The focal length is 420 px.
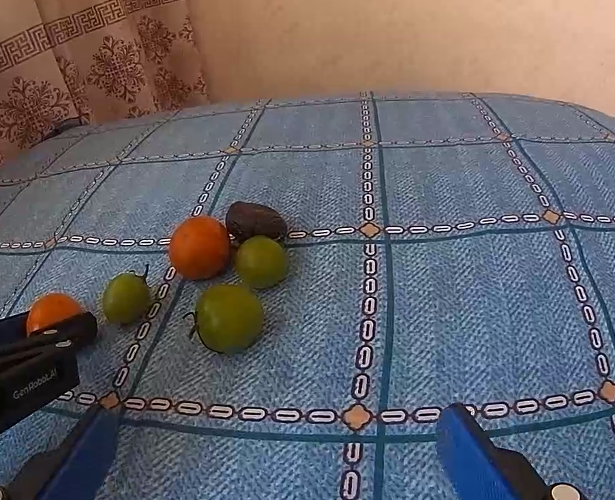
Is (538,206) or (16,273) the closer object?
(538,206)

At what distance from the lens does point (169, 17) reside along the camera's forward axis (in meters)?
0.934

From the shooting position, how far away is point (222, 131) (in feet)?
1.405

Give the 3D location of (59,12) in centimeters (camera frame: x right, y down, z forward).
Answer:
(-42.6, -44.3, 56.7)

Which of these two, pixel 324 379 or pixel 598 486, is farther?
pixel 324 379

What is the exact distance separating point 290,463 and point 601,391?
15.2 centimetres

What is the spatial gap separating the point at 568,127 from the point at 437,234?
0.246 m

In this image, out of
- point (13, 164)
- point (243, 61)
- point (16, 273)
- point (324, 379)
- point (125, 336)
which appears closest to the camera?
point (324, 379)

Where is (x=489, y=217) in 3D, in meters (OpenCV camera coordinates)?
(0.121, -0.024, 0.260)

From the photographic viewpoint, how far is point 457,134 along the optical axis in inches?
14.46

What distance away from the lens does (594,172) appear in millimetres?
285

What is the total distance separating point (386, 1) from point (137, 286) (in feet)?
3.219

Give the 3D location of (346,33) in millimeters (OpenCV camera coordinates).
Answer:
(107, -560, 976)

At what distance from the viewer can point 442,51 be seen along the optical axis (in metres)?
0.956

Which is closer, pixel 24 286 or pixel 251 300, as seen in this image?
pixel 251 300

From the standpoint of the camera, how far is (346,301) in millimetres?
227

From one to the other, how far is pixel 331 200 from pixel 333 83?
0.882 metres

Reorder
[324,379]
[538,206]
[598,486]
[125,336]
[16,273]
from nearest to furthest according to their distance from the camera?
[598,486], [324,379], [125,336], [538,206], [16,273]

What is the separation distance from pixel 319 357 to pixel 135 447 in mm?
100

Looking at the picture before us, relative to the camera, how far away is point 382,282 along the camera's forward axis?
235 millimetres

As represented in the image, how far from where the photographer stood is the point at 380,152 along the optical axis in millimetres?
351

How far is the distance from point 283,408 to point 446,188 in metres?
0.199

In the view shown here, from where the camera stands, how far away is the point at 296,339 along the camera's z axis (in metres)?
0.210
